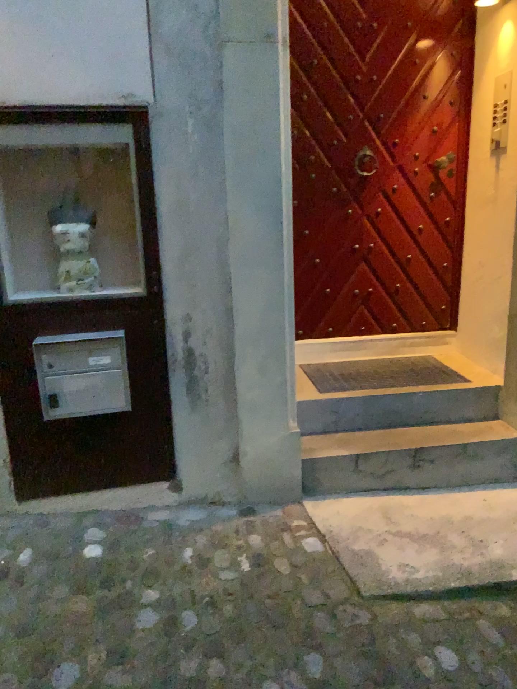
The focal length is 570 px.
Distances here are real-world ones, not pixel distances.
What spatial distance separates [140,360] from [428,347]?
1833mm

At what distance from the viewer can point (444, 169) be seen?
3.26 metres

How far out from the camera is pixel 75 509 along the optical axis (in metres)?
2.36

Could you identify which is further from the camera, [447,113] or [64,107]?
[447,113]

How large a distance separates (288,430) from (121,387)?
741 mm

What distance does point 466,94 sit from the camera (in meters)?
3.15

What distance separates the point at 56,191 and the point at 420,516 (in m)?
2.01

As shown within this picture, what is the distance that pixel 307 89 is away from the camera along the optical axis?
10.1 feet

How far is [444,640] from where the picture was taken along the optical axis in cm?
180

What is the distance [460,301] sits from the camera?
3.28 meters

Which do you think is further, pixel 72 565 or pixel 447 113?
pixel 447 113

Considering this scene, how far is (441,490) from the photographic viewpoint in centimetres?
263

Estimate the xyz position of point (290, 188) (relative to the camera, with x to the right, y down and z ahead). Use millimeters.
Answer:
(183, -814, 3125)

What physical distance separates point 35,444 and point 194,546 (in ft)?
2.46

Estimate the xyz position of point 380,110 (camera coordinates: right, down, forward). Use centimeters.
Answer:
(67, -125, 314)

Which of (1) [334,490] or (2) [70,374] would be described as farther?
(1) [334,490]

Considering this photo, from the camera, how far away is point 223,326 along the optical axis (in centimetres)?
232

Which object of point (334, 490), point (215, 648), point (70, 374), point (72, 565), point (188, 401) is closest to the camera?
point (215, 648)

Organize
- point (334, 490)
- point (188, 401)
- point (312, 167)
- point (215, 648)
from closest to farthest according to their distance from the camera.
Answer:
point (215, 648)
point (188, 401)
point (334, 490)
point (312, 167)

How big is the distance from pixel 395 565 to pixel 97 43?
2158 millimetres

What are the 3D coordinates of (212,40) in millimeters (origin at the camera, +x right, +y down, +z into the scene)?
(-163, -1082, 2082)

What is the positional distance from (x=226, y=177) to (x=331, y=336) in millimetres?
1469

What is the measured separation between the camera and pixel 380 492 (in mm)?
2607
